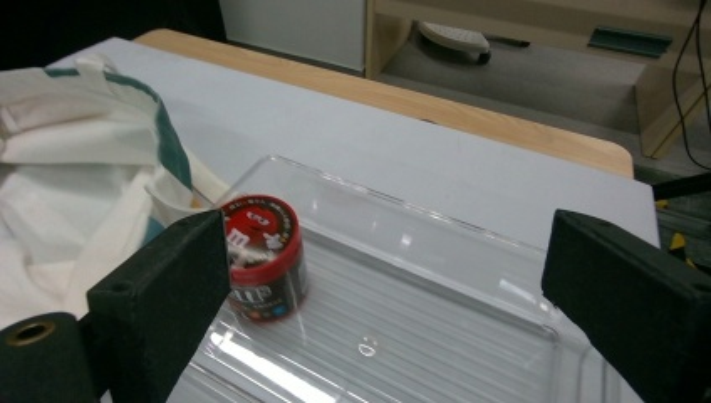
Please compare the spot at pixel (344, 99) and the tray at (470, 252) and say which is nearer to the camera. the tray at (470, 252)
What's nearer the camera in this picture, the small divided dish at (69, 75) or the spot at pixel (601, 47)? I can't tell, because I don't see any small divided dish.
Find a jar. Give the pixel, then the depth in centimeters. (264, 256), 22.5 centimetres
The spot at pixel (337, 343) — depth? 26.8 centimetres
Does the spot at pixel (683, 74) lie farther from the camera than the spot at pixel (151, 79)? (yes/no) yes
